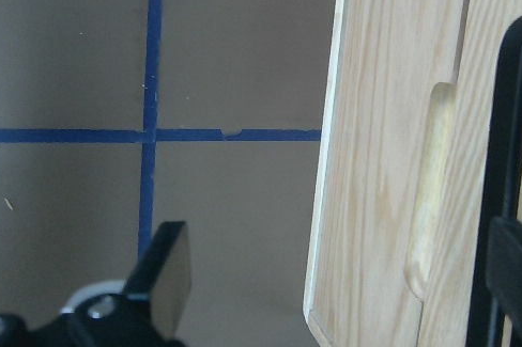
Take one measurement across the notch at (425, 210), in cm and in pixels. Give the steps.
Real span ≈ 12.2 cm
Edge pixels: (413, 292), (446, 83)
Span in pixels = √((446 - 413)² + (292 - 83)²) = 212 px
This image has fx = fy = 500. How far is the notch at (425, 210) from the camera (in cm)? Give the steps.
Depth = focal length × real span / span in pixels = 500 × 12.2 / 212 = 28.8 cm
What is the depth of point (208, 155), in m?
0.395
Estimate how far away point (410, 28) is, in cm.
30.5
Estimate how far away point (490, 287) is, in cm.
14.4
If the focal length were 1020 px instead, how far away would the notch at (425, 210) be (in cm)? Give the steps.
Depth = focal length × real span / span in pixels = 1020 × 12.2 / 212 = 58.7 cm
